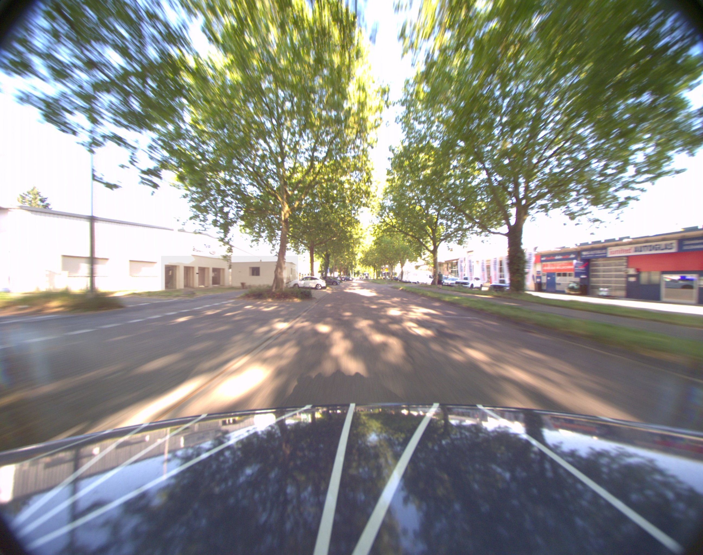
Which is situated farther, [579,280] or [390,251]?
[390,251]

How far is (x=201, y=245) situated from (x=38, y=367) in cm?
2834

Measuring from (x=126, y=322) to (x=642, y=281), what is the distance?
114 ft

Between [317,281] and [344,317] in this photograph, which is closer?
[344,317]

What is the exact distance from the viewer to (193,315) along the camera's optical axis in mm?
9671

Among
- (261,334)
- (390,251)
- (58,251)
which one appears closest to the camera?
(261,334)

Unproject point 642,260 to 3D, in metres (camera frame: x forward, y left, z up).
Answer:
(21.02, -24.62, 1.65)

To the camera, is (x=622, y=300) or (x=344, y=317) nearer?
(x=344, y=317)

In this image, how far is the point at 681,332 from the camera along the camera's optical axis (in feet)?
23.6

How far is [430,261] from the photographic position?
50559 mm

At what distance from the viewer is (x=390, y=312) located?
43.1 ft

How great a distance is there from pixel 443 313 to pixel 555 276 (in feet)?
86.3

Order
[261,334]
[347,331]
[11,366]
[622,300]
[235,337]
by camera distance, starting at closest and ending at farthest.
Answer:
[11,366]
[235,337]
[261,334]
[347,331]
[622,300]

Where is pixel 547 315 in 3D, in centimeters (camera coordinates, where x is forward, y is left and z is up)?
(1083, -856, -155)

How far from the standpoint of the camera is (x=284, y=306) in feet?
42.8

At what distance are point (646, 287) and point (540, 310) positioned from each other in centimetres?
1838

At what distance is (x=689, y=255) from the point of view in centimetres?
1799

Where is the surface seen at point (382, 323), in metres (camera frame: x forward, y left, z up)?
(9.70, -1.18, -1.69)

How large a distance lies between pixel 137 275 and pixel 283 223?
1472 cm

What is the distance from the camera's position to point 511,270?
15.3m

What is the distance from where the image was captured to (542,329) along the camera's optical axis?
298 inches

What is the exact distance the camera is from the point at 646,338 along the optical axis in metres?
6.54

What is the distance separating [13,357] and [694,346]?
14548mm
